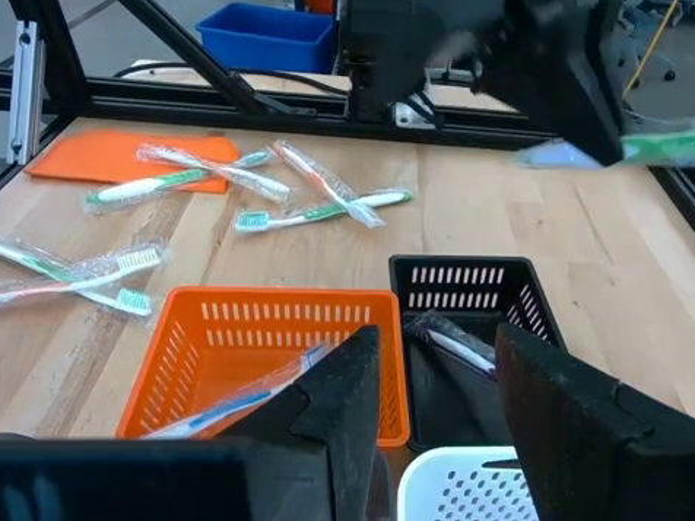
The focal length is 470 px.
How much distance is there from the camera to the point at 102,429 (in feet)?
1.021

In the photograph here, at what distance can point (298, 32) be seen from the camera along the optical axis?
91.08 inches

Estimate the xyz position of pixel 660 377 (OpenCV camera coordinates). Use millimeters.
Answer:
(241, 90, 341)

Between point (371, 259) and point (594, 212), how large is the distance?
0.859 feet

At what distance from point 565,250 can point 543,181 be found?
123 mm

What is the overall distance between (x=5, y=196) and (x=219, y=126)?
231 millimetres

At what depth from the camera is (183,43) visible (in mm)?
534

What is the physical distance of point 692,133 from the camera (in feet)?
0.626

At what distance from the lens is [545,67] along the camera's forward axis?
200mm

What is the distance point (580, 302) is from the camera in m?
0.396

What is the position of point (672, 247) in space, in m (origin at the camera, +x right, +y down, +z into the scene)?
(0.336, -0.014, 0.456)

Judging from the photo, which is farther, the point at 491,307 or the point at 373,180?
the point at 373,180

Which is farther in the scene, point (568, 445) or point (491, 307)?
point (491, 307)

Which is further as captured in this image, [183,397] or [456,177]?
[456,177]

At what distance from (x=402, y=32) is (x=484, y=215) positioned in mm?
344

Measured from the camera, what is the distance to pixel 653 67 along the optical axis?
3.054m

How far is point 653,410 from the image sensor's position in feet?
0.200

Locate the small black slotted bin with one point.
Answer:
(473, 311)
